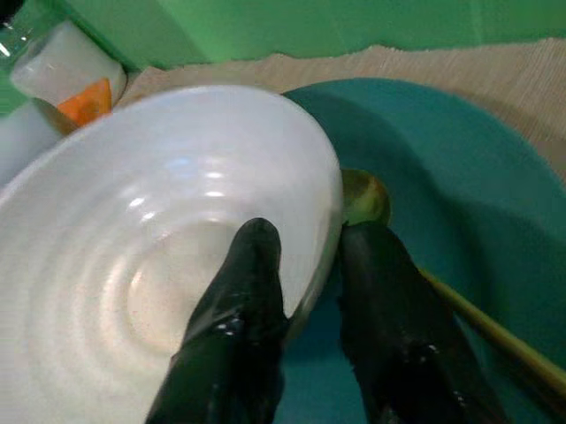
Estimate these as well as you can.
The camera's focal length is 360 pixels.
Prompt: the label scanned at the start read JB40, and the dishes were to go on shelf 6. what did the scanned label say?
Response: JB40

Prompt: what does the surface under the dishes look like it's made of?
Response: light wood or wood-effect

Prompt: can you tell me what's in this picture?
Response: two black gripper fingers are at the rim of a white bowl, which is tilted over a teal plate with a gold-coloured spoon on it.

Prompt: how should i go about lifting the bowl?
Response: grip the rim firmly but gently, and lift it slowly so it doesn't slip or knock the spoon.

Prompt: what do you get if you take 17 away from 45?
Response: 45 minus 17 is 28.

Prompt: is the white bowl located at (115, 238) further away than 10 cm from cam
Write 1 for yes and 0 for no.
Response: 1

